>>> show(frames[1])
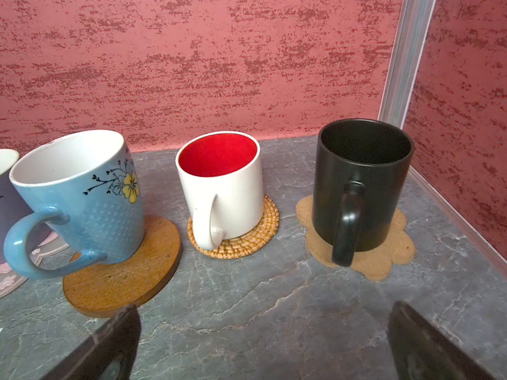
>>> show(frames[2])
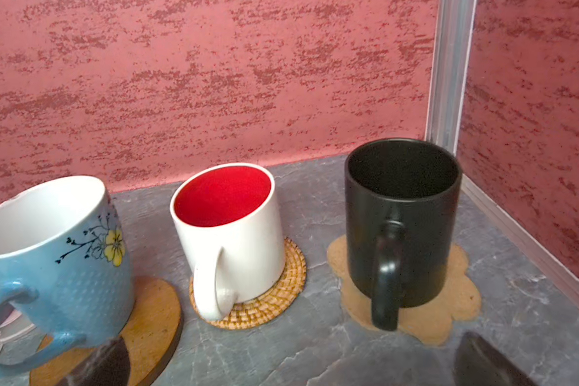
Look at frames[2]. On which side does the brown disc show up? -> Left
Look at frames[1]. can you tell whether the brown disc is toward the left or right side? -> Left
